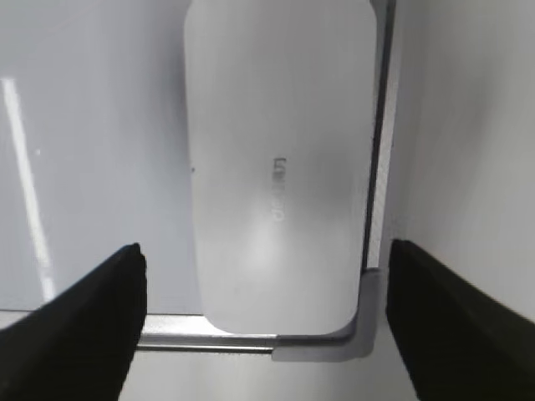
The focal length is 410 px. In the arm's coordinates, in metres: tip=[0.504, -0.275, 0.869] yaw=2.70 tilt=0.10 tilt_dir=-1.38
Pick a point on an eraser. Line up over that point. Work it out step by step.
Eraser: pixel (281, 159)
Spot straight below the gripper: (269, 220)
Gap right in the picture ≈ 0.005 m
Gap up in the picture ≈ 0.023 m
Picture right, in the arm's axes = (cos(yaw), sin(yaw)) = (cos(2.70), sin(2.70)) = (-0.904, 0.427)
Picture up, in the arm's axes = (-sin(yaw), cos(yaw)) = (-0.427, -0.904)
Move = gap right * picture right + gap up * picture up = 0.005 * (-0.904, 0.427) + 0.023 * (-0.427, -0.904) = (-0.014, -0.019) m
New position = tip + move = (0.504, -0.275) + (-0.014, -0.019) = (0.490, -0.294) m
Length of the move = sqrt((-0.014)^2 + (-0.019)^2) = 0.024 m
Lined up already (within 0.02 m)? 0.024 >= 0.02, so no
